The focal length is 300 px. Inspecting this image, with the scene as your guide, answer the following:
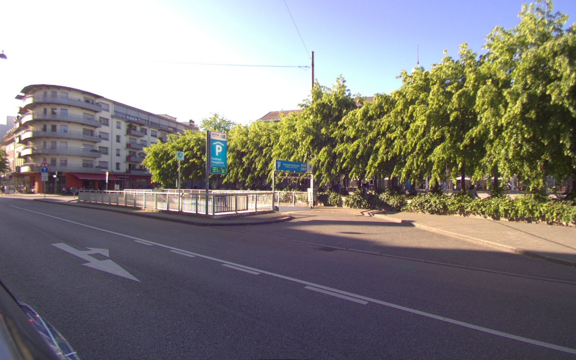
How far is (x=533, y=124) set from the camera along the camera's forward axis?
33.8 feet

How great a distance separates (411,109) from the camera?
13.8m

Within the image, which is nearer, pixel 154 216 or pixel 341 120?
pixel 154 216

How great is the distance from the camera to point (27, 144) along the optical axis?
5700 centimetres

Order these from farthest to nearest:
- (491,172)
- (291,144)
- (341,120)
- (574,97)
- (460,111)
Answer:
(291,144)
(341,120)
(460,111)
(491,172)
(574,97)

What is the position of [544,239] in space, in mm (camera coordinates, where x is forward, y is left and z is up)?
(8246, -7203, -1621)

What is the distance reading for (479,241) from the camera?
27.3 ft

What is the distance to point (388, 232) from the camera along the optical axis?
1023 cm

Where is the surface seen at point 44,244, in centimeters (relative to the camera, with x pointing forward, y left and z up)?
(774, 619, -164)

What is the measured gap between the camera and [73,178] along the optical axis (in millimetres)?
53277

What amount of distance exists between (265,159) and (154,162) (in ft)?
53.3

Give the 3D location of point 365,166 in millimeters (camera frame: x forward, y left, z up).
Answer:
(17354, -4768, 692)

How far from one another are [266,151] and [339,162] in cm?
933

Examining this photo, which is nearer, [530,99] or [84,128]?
[530,99]

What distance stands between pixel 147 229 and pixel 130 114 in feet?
210

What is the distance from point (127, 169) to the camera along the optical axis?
6455 centimetres

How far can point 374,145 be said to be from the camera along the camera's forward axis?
16680 millimetres

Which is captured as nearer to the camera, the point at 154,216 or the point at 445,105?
the point at 445,105

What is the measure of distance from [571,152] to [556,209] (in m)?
2.11

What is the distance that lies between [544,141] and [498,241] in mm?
5562

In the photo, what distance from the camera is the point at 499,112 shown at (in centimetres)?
1143

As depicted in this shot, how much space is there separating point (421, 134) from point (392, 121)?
1967mm

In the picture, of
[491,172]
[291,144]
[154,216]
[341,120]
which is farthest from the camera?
[291,144]
